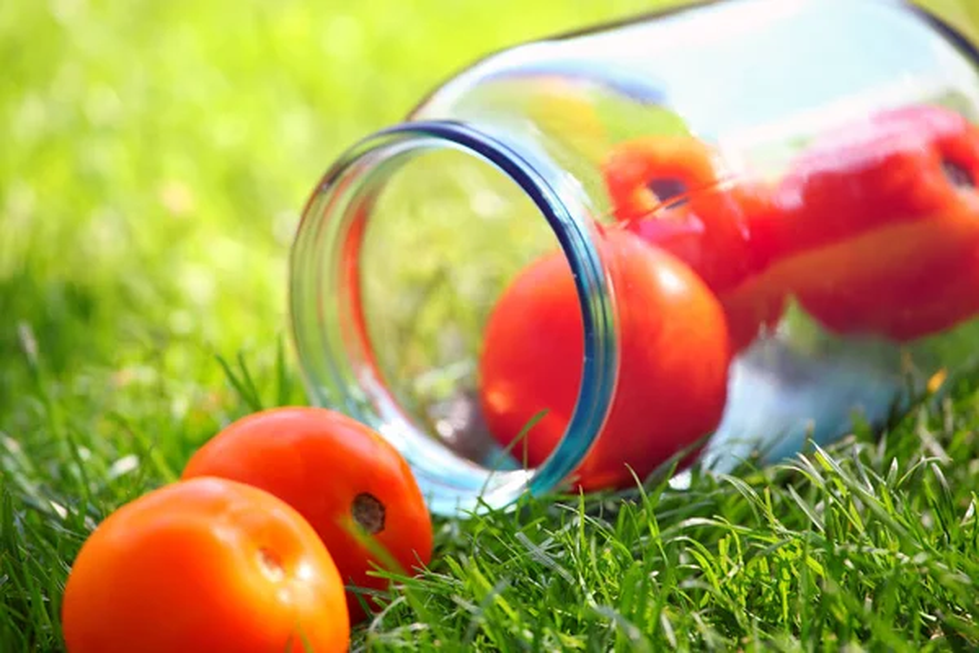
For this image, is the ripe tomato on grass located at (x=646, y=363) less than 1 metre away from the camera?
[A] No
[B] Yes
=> B
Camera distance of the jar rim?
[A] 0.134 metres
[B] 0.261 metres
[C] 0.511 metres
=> C
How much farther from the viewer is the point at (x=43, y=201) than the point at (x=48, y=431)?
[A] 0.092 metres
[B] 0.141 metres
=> B
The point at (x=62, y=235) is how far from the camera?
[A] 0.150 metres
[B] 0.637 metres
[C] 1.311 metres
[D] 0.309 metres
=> B
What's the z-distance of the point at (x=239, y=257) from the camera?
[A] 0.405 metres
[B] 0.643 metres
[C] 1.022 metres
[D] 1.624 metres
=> B
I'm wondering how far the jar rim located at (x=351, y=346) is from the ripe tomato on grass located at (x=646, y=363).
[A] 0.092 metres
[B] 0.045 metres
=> A
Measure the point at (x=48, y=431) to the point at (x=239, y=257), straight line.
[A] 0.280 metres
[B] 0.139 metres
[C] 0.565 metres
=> B
